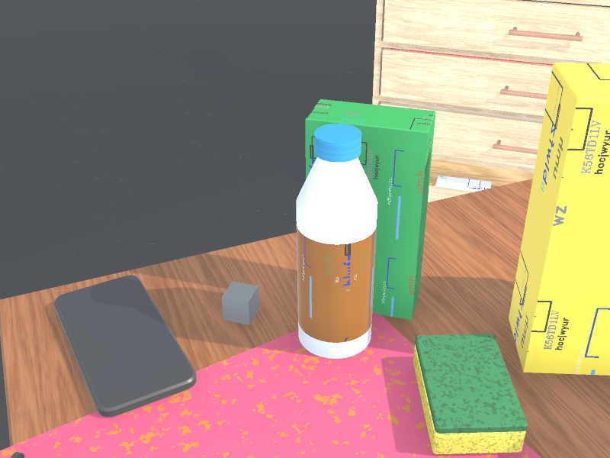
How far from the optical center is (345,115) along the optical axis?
0.506 m

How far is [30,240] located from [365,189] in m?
1.676

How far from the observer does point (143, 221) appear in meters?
2.035

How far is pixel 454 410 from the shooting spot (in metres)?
0.450

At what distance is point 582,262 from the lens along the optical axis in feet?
1.521

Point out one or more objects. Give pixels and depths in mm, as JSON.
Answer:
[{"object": "sponge", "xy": [467, 395], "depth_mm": 461}, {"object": "bottle", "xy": [335, 246], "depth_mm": 477}]

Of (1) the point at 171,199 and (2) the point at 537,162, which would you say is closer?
(2) the point at 537,162

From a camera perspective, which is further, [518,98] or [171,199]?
[171,199]

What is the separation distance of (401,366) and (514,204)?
267mm

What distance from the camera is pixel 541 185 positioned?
0.478 metres

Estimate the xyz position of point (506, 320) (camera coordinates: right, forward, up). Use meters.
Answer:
(0.155, 0.564, -0.071)

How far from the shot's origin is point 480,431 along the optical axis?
44.1 cm

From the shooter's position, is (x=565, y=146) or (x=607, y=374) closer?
(x=565, y=146)

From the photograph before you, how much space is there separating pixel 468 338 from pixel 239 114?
2.246 meters

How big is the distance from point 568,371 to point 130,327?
1.040 ft

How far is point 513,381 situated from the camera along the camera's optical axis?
1.669 ft

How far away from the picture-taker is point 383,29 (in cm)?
166.5

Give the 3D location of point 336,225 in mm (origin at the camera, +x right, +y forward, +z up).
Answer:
(20, 468, 2)
